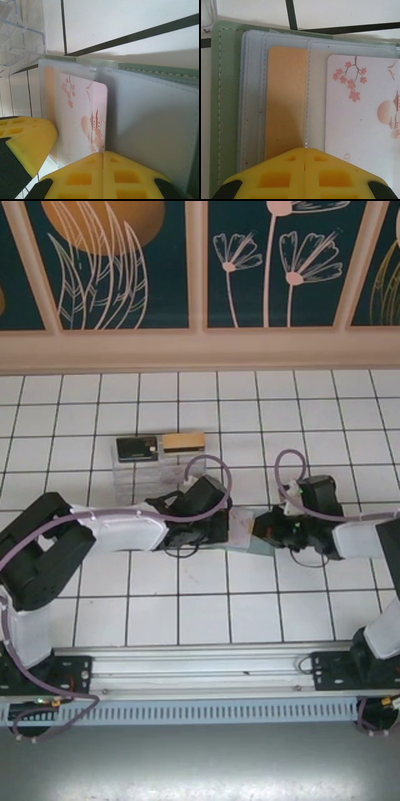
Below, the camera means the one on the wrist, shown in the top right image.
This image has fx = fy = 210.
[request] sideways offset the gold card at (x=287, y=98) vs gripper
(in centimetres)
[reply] left by 0.8 cm
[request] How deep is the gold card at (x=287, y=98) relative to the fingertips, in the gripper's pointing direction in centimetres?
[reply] about 0.9 cm
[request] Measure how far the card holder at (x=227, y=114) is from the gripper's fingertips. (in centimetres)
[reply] about 4.0 cm
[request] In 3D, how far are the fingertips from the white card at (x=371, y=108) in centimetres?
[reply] about 4.2 cm
